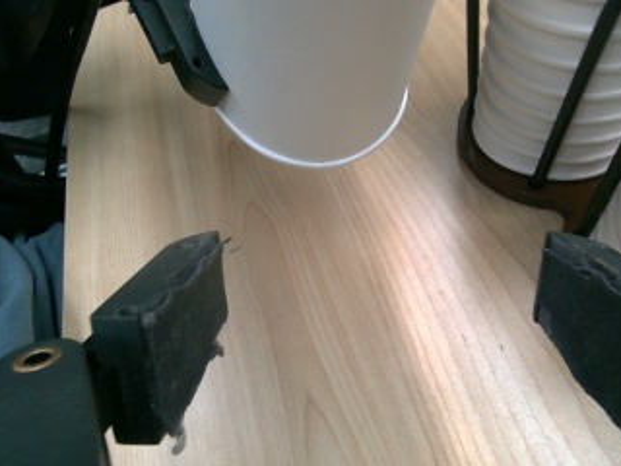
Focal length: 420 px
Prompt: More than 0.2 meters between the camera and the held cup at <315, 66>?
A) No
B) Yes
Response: A) No

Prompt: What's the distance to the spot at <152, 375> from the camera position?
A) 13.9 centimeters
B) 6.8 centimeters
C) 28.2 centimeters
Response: B) 6.8 centimeters

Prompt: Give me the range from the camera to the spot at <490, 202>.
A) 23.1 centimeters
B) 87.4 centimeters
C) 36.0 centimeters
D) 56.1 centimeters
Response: A) 23.1 centimeters

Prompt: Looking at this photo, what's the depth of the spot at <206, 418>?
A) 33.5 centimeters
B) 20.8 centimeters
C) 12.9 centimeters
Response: B) 20.8 centimeters

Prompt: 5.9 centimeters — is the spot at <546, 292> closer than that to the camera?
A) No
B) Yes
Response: A) No

